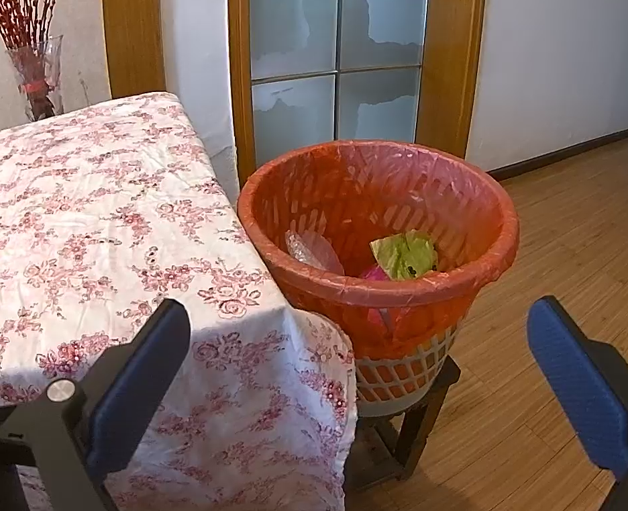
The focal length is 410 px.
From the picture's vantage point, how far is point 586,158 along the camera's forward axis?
2.26m

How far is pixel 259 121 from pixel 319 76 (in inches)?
12.14

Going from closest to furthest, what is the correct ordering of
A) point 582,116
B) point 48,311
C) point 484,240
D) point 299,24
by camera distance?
point 48,311 → point 484,240 → point 299,24 → point 582,116

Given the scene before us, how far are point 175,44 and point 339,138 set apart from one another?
940mm

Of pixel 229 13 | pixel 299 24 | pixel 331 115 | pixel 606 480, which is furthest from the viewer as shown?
pixel 331 115

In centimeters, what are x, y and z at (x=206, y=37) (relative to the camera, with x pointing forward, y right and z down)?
(103.4, -32.3, -60.7)

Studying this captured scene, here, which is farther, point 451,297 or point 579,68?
point 579,68

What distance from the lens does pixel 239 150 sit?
4.176ft

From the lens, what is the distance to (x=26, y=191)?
1.329 ft

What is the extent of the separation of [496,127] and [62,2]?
187.4 cm

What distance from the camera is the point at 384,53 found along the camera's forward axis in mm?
1629

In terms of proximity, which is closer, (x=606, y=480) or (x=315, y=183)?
(x=315, y=183)

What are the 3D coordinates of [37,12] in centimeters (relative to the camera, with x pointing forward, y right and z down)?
(57.9, -57.5, -44.4)

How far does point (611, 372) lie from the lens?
6.9 cm

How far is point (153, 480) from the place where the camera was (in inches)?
13.72

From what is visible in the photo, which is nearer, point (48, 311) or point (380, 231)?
point (48, 311)

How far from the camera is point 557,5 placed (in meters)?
1.52

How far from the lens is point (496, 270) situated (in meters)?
0.32

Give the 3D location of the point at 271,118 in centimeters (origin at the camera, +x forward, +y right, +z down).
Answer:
(159.4, -17.9, -54.5)

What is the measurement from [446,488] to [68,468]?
988mm

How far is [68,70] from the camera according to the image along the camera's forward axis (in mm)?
902

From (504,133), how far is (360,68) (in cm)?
81.6

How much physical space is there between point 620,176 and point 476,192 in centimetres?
241.6
